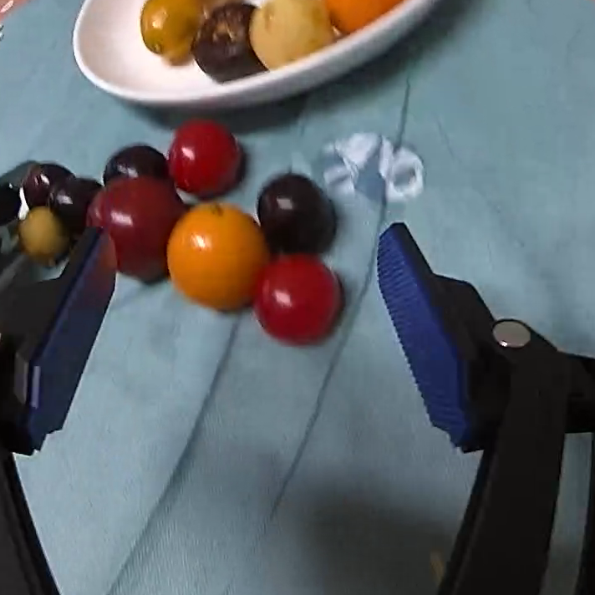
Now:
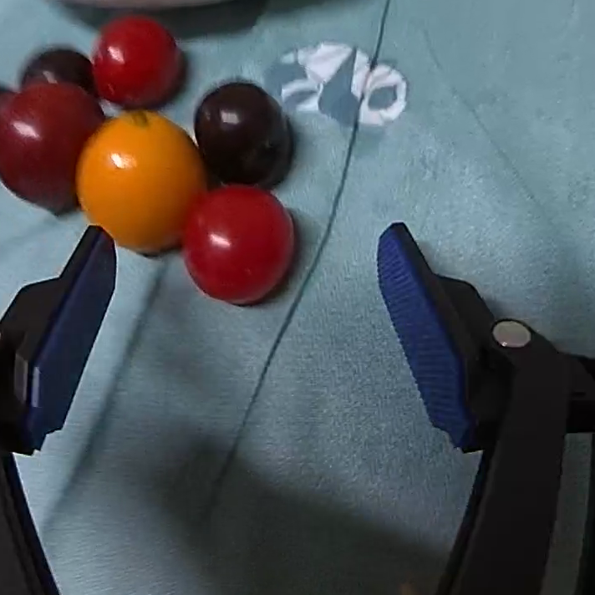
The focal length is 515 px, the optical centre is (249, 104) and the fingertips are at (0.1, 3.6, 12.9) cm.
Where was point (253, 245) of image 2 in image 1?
[306, 299]
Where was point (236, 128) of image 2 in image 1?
[291, 212]
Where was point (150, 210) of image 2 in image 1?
[227, 278]
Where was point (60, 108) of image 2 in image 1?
[148, 200]
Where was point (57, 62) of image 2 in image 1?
[136, 158]
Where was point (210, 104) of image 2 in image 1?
[269, 194]
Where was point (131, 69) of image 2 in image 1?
[202, 166]
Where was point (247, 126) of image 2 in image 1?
[299, 210]
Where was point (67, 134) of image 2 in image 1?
[156, 222]
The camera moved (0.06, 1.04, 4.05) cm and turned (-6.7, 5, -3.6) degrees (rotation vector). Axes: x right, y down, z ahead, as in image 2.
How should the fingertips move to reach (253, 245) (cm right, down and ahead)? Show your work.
In image 1: (306, 299)
Lens distortion: too large to triangulate
Depth by eye ~ 11.9 cm
Right of the camera = (x - centre x) * depth / focal length = (253 - 249) * 11.9 / 515 = 0.1 cm
Down from the camera = (y - centre y) * depth / focal length = (245 - 104) * 11.9 / 515 = 3.3 cm
From the fingertips = (right, down, depth) - fingertips = (0.1, 3.3, 11.9) - (0.1, 3.6, 12.9) = (0.0, -0.3, -1.0) cm
Would closing now pinch that exact spot? yes
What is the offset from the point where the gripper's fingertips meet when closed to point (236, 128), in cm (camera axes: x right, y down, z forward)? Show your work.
In image 1: (291, 212)
Lens distortion: too large to triangulate
Depth by eye ~ 13.6 cm
Right of the camera = (x - centre x) * depth / focal length = (236 - 249) * 13.6 / 515 = -0.3 cm
Down from the camera = (y - centre y) * depth / focal length = (128 - 104) * 13.6 / 515 = 0.6 cm
From the fingertips = (right, down, depth) - fingertips = (-0.3, 0.6, 13.6) - (0.1, 3.6, 12.9) = (-0.4, -3.0, 0.7) cm
Would closing now pinch that exact spot? no
